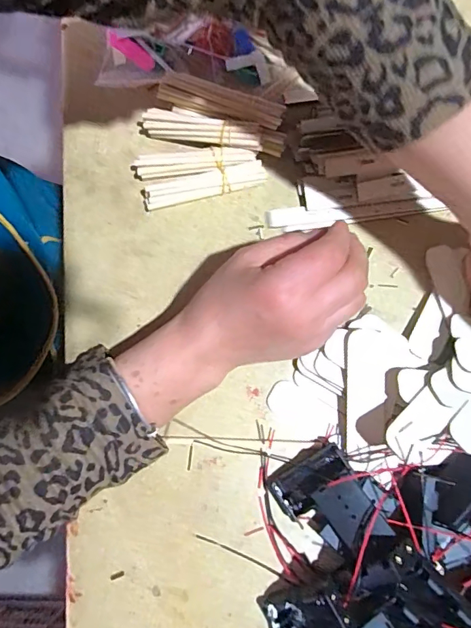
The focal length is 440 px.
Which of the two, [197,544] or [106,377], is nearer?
[106,377]

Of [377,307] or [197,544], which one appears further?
[377,307]

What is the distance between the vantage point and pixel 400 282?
14.68 inches

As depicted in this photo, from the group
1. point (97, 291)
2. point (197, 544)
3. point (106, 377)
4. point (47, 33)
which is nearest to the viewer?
point (106, 377)

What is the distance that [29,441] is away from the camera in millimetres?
289

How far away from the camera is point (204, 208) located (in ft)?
1.259

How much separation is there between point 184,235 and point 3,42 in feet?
3.668

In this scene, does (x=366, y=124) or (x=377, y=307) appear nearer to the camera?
(x=366, y=124)

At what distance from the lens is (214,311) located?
11.57 inches

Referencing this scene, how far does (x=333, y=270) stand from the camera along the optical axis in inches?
10.81

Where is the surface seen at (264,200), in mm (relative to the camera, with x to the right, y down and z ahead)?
(25, -99, 385)

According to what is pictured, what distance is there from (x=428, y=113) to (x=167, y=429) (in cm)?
27.8

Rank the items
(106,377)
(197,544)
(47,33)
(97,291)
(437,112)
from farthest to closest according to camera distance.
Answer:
(47,33) → (97,291) → (197,544) → (106,377) → (437,112)

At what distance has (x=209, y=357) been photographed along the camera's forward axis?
1.003ft

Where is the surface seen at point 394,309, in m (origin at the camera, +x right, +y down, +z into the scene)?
(0.132, -0.004, 0.366)

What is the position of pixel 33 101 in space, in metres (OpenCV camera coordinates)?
(-0.554, -0.583, 1.209)

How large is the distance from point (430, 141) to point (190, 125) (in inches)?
7.96

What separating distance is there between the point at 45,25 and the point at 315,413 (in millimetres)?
1200

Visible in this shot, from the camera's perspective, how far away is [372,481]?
0.329 m

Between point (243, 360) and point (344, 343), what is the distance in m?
0.086

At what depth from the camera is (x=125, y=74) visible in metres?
0.388

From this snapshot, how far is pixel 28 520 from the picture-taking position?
28.2 centimetres

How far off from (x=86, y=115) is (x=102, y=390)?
0.845 ft
